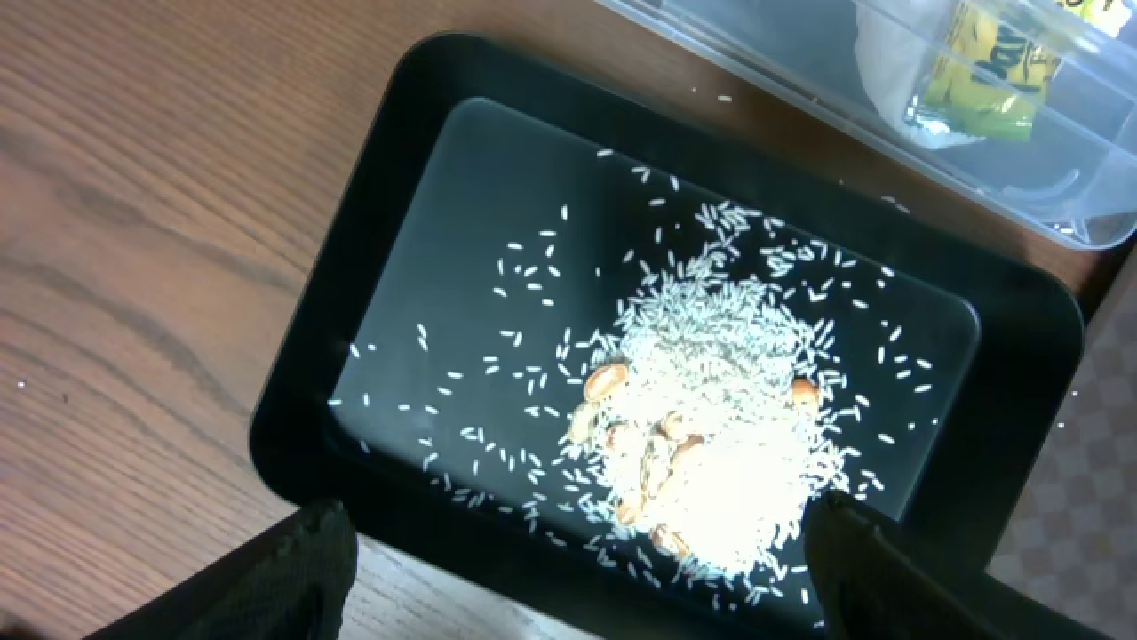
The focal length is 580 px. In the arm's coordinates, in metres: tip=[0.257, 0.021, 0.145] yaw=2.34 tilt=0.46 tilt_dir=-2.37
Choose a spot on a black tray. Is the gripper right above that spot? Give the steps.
Black tray: at (491, 130)
Where the gripper would land: (570, 401)
Offset right in the image ≈ -0.036 m
Offset up in the image ≈ 0.117 m
Image right, in the arm's axes = (cos(yaw), sin(yaw)) = (cos(2.34), sin(2.34)) = (-0.696, 0.718)
Image up, in the arm's axes = (-sin(yaw), cos(yaw)) = (-0.718, -0.696)
Move = offset right × image right + offset up × image up = -0.036 × (-0.696, 0.718) + 0.117 × (-0.718, -0.696) = (-0.059, -0.107) m
Goal = tip + move = (0.257, 0.021) + (-0.059, -0.107) = (0.198, -0.086) m
Distance to move = √((-0.059)² + (-0.107)²) = 0.122 m
Lined up (within 0.02 m)? 0.122 ≥ 0.02, so no
